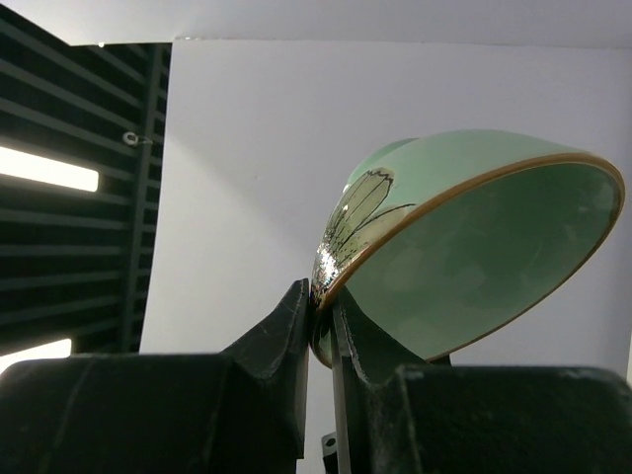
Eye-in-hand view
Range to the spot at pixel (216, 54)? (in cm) 81.7
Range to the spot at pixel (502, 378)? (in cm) 3.3
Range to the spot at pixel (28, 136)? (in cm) 180.3
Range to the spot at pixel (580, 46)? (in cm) 68.1
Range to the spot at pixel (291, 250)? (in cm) 78.6
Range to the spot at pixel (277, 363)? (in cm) 7.2
